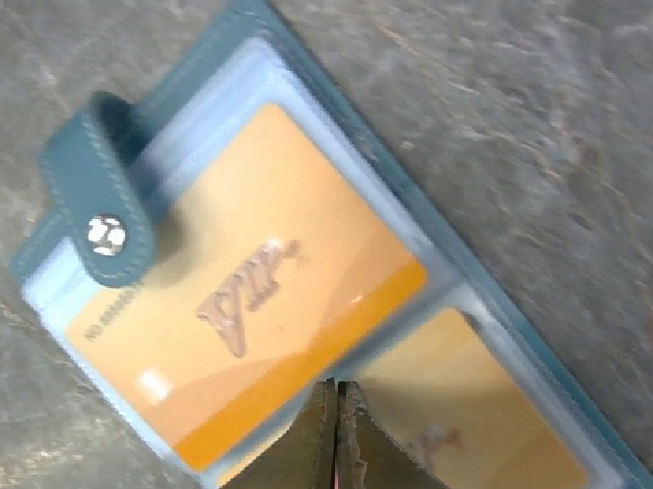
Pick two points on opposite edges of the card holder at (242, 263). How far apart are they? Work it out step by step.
Real size: about 9.7 cm
Opposite edges: (173, 462), (455, 232)
Size in pixels = sqrt((455 - 173)^2 + (462 - 232)^2) = 364 px
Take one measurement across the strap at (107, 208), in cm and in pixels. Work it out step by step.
Real size: about 4.1 cm
Opposite edges: (78, 113), (131, 283)
Size in pixels = sqrt((131 - 78)^2 + (283 - 113)^2) = 178 px
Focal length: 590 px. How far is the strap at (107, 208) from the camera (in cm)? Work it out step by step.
Depth = focal length * real size / size in pixels = 590 * 4.1 / 178 = 13.6 cm
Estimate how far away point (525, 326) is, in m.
0.144
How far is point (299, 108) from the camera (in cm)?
13.3
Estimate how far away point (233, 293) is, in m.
0.145
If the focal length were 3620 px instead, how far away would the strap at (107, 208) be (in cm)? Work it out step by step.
Depth = focal length * real size / size in pixels = 3620 * 4.1 / 178 = 83.4 cm
